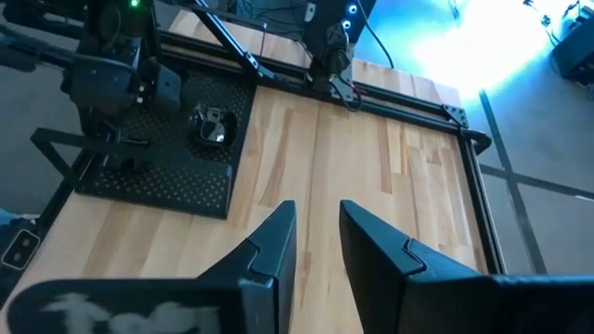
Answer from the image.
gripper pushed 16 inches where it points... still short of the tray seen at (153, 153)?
No
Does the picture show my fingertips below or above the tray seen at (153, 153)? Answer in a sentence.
The fingertips appear below the tray seen at (153, 153) in the picture.
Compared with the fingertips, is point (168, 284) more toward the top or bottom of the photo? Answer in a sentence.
Point (168, 284) is closer to the bottom edge than the fingertips.
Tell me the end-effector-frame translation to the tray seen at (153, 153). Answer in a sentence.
It's 7.1 inches to the left, 2.2 inches down and 9.6 inches forward.
